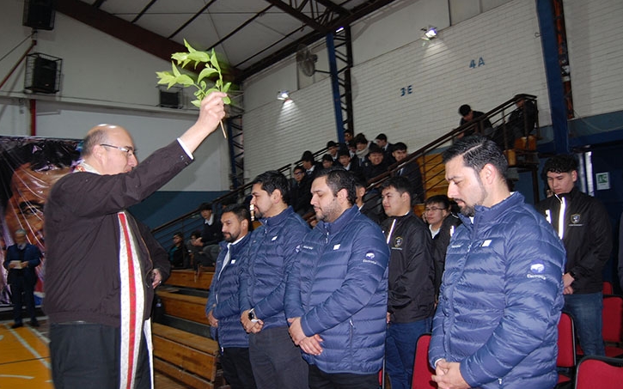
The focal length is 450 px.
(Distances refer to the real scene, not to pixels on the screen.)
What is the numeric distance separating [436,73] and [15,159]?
8955 millimetres

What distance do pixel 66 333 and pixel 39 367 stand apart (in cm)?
491

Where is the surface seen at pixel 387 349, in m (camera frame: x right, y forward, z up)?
(0.58, 3.54, -1.19)

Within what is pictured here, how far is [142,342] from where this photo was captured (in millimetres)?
1952

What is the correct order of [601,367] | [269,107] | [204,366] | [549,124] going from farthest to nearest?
[269,107] → [549,124] → [204,366] → [601,367]

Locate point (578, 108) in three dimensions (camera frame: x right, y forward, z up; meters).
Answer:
(4.37, 7.53, 1.41)

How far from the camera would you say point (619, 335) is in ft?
12.2

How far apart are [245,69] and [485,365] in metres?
14.3

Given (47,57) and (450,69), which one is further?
(47,57)

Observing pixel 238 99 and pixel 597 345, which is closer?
pixel 597 345

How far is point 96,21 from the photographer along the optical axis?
1269 cm

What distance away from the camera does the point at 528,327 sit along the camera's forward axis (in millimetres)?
1628

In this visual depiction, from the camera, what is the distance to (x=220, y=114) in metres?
1.76

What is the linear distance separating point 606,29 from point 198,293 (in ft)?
24.9

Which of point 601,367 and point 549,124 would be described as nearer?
point 601,367

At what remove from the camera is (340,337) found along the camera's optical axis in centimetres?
239

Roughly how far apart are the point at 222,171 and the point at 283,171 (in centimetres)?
307

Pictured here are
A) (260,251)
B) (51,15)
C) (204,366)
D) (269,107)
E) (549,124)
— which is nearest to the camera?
(260,251)

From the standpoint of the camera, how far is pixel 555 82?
738 centimetres

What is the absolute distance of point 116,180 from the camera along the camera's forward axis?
5.41 feet

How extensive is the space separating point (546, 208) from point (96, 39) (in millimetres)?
12798

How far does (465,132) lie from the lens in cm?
758

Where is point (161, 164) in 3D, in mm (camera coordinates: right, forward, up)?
(-546, 1640, 110)
